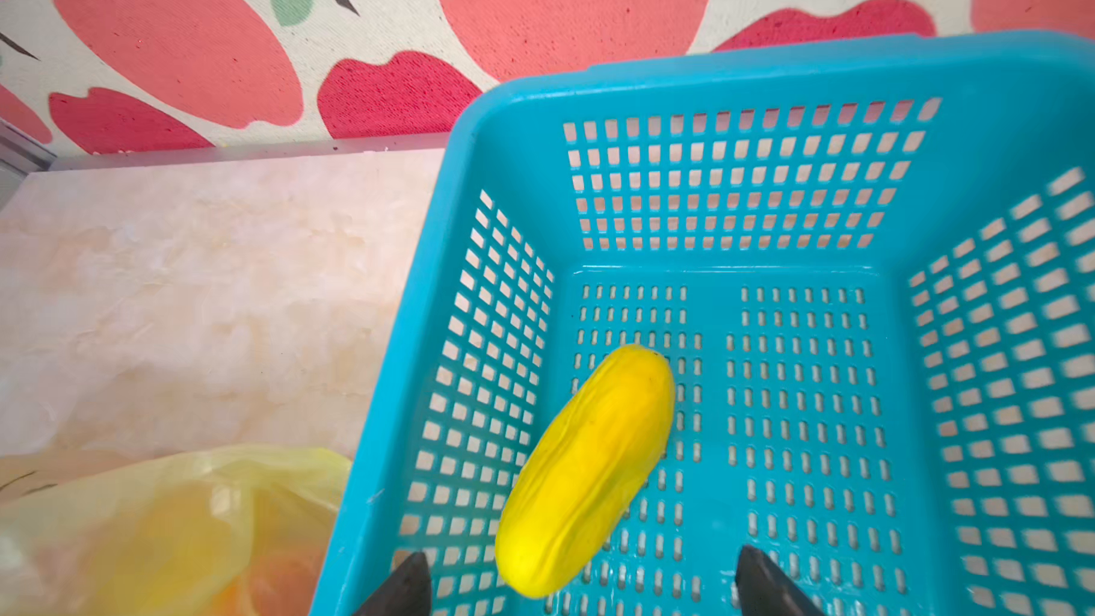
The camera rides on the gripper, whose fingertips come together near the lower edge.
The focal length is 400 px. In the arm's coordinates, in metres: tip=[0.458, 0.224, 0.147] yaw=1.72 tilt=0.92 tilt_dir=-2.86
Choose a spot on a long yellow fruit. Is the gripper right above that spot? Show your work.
Long yellow fruit: at (588, 473)
Going straight down, the gripper lands at: (622, 565)
Offset right in the picture ≈ -0.009 m
Offset up in the picture ≈ 0.034 m
Picture right, in the arm's axes = (cos(yaw), sin(yaw)) = (cos(1.72), sin(1.72)) = (-0.149, 0.989)
Picture up, in the arm's axes = (-sin(yaw), cos(yaw)) = (-0.989, -0.149)
Move = offset right × picture right + offset up × picture up = -0.009 × (-0.149, 0.989) + 0.034 × (-0.989, -0.149) = (-0.032, -0.014) m
Goal = tip + move = (0.458, 0.224) + (-0.032, -0.014) = (0.426, 0.210) m
Distance to move = √((-0.032)² + (-0.014)²) = 0.035 m
Lined up (within 0.02 m)? 0.035 ≥ 0.02, so no
